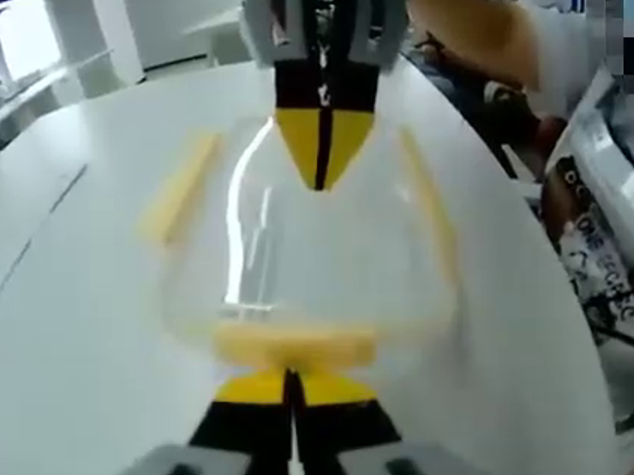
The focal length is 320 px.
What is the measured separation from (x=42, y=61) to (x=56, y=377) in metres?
5.425

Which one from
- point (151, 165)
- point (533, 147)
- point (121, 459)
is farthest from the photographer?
point (533, 147)

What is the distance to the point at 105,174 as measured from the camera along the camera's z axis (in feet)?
1.164

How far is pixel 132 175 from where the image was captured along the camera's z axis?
343mm

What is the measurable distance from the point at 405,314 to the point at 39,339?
294 mm

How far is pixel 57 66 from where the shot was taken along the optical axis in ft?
9.490

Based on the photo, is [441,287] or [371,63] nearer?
[371,63]

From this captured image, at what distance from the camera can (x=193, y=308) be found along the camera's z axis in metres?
0.206

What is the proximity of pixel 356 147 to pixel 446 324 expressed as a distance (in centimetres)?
12.4

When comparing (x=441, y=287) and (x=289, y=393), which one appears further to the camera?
(x=441, y=287)

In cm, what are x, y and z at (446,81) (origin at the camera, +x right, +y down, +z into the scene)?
(50.6, -58.1, 102.2)

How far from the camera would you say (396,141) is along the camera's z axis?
0.345 metres

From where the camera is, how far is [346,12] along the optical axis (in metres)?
0.116

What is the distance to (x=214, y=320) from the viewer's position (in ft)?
0.653

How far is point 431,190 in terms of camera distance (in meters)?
0.279

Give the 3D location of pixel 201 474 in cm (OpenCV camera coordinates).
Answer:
(-2.2, 4.9, 4.8)

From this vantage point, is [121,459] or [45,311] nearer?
[121,459]

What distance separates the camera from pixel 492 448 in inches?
4.92

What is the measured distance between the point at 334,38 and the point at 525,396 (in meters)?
0.224

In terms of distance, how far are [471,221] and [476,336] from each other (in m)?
0.108

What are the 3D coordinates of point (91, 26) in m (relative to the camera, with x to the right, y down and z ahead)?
(-2.887, -2.766, 2.617)

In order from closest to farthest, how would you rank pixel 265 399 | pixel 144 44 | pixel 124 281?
pixel 265 399 < pixel 124 281 < pixel 144 44

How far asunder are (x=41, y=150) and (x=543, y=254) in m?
0.888
